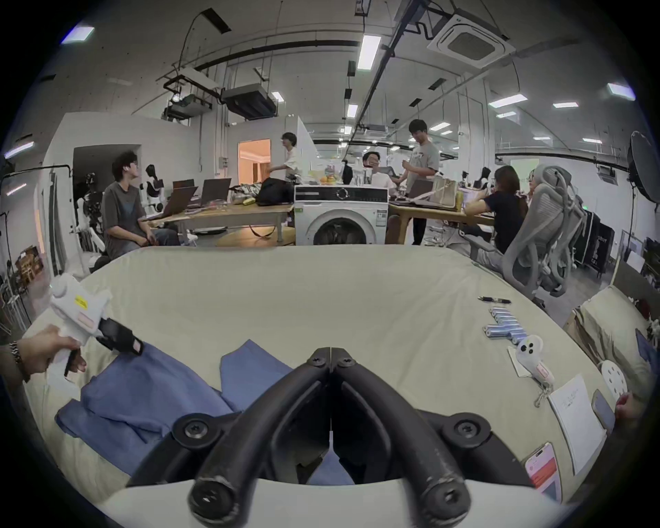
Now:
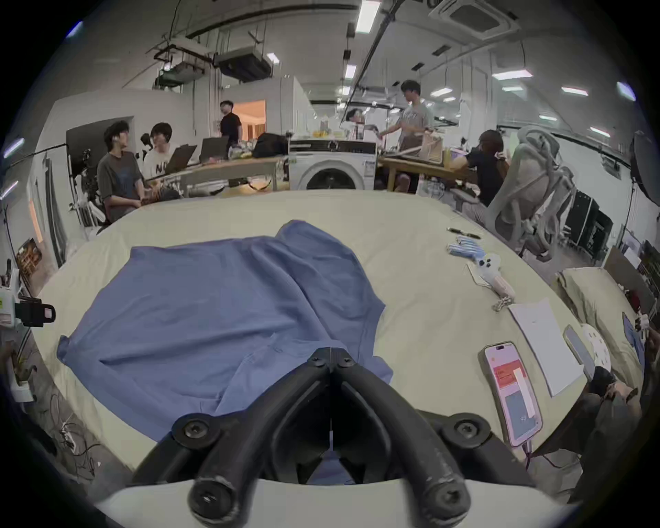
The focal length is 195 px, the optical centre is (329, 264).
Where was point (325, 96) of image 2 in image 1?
[327, 135]
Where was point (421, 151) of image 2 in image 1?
[434, 195]
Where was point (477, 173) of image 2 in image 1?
[495, 219]
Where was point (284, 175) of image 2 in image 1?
[288, 220]
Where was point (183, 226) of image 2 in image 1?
[174, 293]
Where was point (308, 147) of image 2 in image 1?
[316, 195]
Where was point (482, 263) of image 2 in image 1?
[523, 348]
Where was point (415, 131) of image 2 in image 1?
[424, 174]
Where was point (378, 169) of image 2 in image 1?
[389, 218]
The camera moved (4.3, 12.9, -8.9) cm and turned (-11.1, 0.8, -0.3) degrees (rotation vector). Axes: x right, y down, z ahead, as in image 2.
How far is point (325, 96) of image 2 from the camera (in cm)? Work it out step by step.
In image 1: (327, 135)
Lens distortion: too large to triangulate
Depth ~ 539.7 cm
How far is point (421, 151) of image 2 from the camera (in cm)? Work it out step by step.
In image 1: (434, 195)
Lens distortion: too large to triangulate
Depth ~ 114.9 cm
